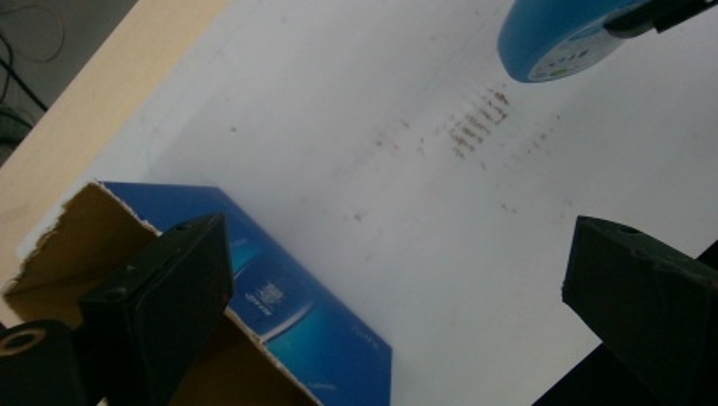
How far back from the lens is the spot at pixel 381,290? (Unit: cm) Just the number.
37.1

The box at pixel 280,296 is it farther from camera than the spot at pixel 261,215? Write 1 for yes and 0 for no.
0

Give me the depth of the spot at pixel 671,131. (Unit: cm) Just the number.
34.3

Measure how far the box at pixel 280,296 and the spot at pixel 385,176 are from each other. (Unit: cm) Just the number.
15.5

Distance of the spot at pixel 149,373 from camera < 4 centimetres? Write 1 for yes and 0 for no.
0

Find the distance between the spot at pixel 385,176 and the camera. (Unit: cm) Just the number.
36.5

